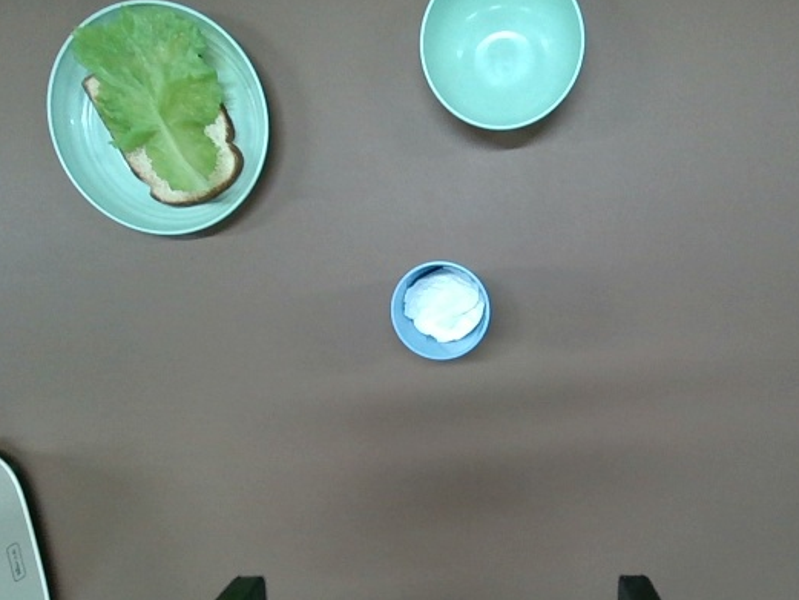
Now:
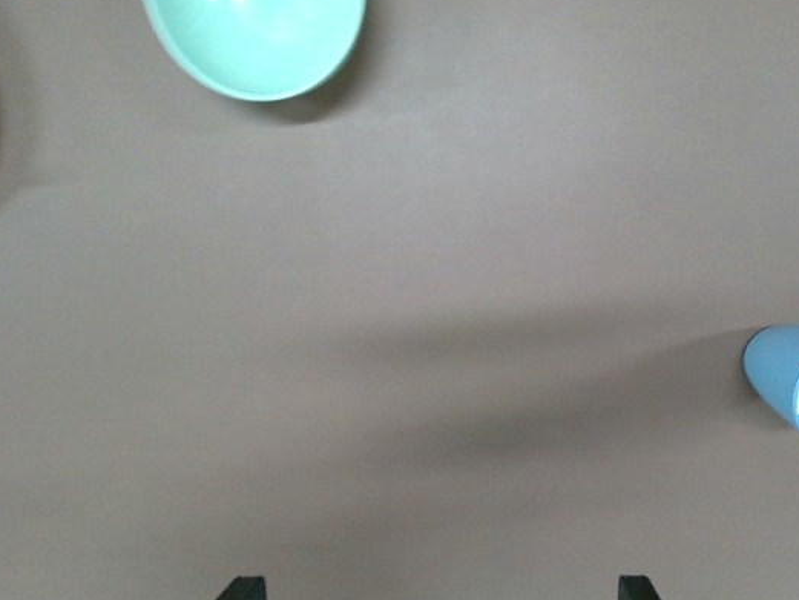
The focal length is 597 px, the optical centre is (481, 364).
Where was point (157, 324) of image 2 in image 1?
[381, 307]
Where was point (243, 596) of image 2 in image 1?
on the gripper
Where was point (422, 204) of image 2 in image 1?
[602, 212]
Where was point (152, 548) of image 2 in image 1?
[356, 498]
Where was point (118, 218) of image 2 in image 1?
[360, 222]
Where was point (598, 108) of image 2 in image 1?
[746, 136]
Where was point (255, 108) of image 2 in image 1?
[475, 137]
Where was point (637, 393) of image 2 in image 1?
[772, 371]
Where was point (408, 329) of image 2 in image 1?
[584, 313]
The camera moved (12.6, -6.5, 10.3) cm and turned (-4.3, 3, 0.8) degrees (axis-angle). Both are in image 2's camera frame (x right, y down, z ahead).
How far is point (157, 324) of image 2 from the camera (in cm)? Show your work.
Same point in image 1: (381, 307)
Lens distortion: small
With the camera's turn undone = (381, 307) rotated by (4.3, -3, -0.8) degrees = (346, 262)
Disparity in x = 346 - 157 = 189 px
Pixels from centre = 346 - 481 = -135 px
Depth = (focal length · move right - pixels from centre · move ahead) / disparity = (597 · 12.6 - (-135) · 10.3) / 189 = (7522.2 - (-1390.5)) / 189 = 8912.7 / 189 = 47.2 cm
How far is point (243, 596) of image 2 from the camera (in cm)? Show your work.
Same point in image 1: it moves with the camera, so can't triangulate
Depth ≈ 13.7 cm
